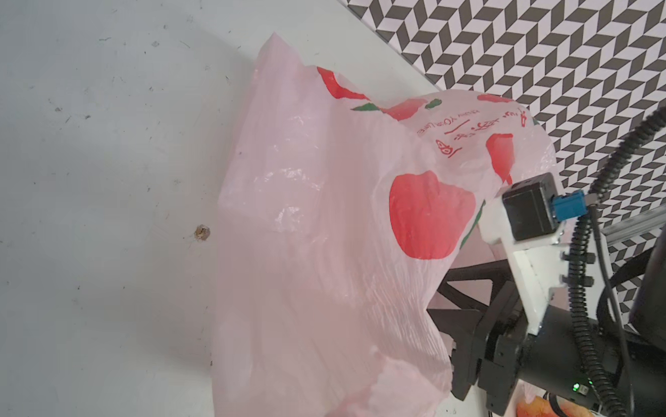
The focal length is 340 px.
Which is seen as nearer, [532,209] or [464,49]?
[532,209]

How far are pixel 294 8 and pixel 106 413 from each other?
0.413 m

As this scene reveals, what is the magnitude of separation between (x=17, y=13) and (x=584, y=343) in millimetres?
430

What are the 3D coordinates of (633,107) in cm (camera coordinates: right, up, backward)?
(52.9, 16.9, -56.3)

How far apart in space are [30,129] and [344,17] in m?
0.367

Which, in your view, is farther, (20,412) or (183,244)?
(183,244)

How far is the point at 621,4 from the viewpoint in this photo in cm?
46.4

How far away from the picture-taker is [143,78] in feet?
1.014

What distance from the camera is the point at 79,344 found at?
21.5cm

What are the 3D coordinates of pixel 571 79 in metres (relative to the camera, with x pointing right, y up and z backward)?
(0.394, 0.198, -0.546)

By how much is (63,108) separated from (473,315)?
0.313 metres

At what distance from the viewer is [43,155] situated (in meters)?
0.252

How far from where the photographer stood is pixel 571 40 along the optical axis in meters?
0.506

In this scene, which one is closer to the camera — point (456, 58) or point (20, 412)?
point (20, 412)

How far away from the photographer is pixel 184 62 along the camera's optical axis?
13.19 inches

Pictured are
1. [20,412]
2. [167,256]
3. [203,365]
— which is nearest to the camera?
[20,412]

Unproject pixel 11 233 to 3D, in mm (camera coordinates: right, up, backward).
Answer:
(-186, -17, -226)

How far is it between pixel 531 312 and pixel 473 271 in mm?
66

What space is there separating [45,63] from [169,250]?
14.3 cm

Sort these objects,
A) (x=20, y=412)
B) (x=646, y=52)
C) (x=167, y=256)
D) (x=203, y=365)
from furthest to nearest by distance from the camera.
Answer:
(x=646, y=52), (x=167, y=256), (x=203, y=365), (x=20, y=412)

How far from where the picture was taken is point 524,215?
203mm

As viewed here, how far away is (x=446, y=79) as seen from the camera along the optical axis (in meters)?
0.576

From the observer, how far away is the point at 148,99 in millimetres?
304
